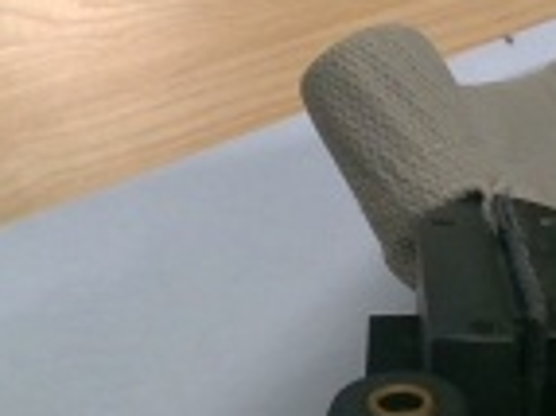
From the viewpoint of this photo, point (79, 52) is 10.5 inches away.
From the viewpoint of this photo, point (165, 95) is 10.2 inches away.
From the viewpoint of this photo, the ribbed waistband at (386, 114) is 5.2 inches away.
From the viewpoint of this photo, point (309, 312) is 7.7 inches away.
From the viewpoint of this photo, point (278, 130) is 9.0 inches away.
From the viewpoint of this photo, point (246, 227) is 8.2 inches away.
